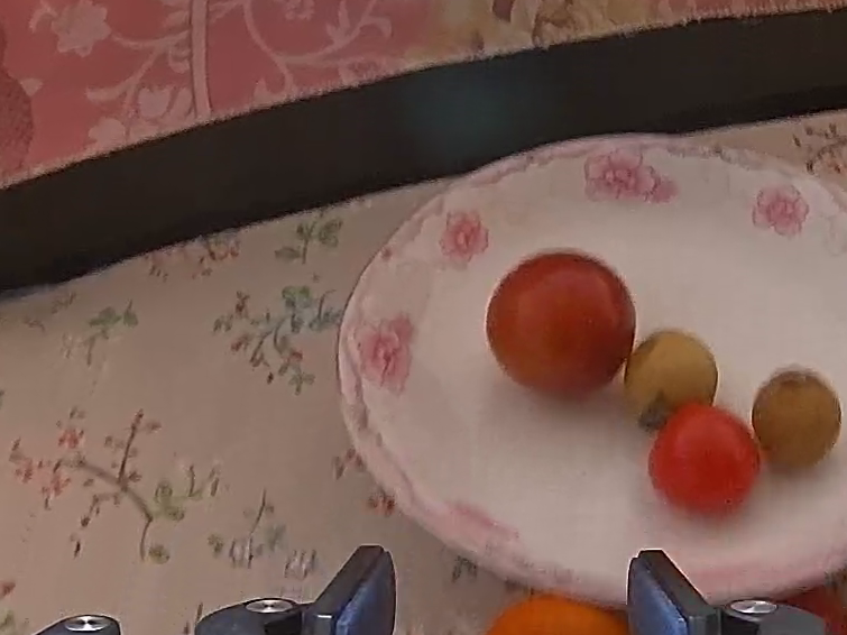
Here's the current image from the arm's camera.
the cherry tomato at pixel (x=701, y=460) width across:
2.9 cm
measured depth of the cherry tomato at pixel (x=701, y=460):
20.9 cm
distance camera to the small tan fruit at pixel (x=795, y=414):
21.9 cm
